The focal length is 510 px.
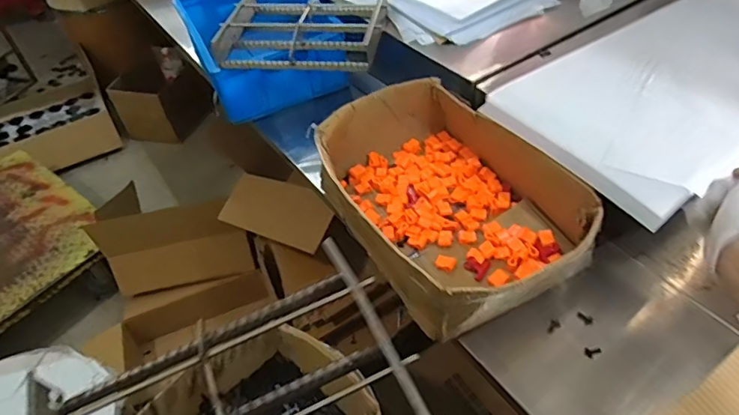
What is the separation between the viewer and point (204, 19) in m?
1.313

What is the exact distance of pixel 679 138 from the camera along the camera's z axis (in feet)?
2.451

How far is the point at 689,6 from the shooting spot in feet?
3.079

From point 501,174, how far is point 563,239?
15.8cm

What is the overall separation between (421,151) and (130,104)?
6.009ft

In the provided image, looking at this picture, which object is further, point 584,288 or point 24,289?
point 24,289

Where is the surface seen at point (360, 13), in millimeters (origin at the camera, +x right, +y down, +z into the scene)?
(-19, -436, 1146)

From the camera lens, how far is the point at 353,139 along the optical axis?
94.2 centimetres

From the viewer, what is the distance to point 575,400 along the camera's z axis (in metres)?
0.643

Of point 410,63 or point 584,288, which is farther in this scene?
point 410,63

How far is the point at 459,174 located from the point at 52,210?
1562mm

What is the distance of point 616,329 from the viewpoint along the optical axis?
0.711 meters

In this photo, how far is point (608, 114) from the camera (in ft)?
2.555

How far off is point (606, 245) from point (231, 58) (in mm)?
800

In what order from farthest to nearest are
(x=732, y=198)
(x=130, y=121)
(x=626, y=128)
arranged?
(x=130, y=121)
(x=626, y=128)
(x=732, y=198)

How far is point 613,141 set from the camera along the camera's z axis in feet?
2.474

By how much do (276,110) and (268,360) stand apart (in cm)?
56.0

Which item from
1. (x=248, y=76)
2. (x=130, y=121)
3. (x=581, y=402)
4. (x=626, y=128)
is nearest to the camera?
(x=581, y=402)

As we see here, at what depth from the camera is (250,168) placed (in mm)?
1419

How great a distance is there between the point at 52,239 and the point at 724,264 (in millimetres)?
1893

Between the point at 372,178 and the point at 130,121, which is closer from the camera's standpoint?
the point at 372,178

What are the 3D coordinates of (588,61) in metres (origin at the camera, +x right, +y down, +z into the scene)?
(0.365, -0.244, 0.849)

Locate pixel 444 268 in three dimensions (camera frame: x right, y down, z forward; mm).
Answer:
(115, 94, 787)
